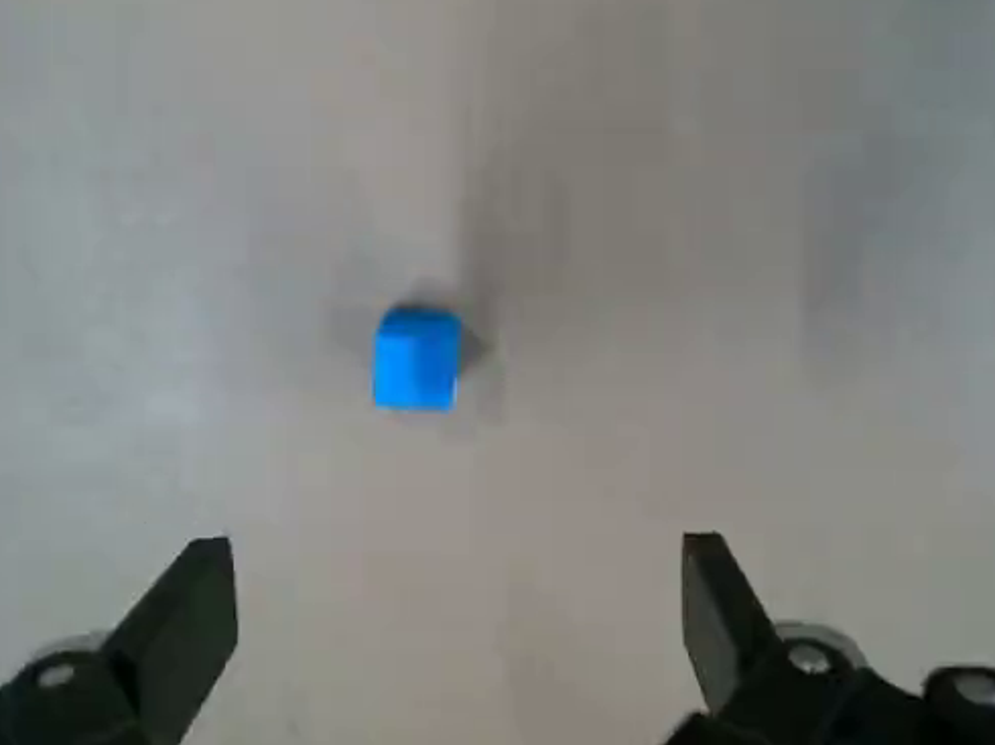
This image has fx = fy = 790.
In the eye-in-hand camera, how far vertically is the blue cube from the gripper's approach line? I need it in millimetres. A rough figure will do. 33 millimeters up
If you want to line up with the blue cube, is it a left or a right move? Left
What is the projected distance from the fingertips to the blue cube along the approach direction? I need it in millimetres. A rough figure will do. 40 millimeters
